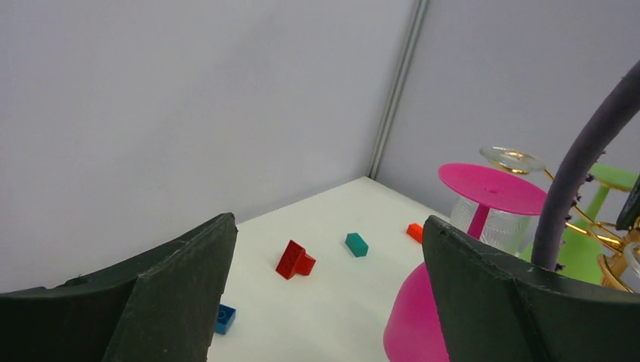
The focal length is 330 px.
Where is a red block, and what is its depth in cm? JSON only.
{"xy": [296, 263], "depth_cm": 58.1}
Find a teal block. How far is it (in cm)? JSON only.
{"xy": [356, 244], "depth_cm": 68.3}
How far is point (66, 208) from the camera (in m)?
0.438
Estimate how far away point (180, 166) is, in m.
0.550
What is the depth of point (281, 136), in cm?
71.2
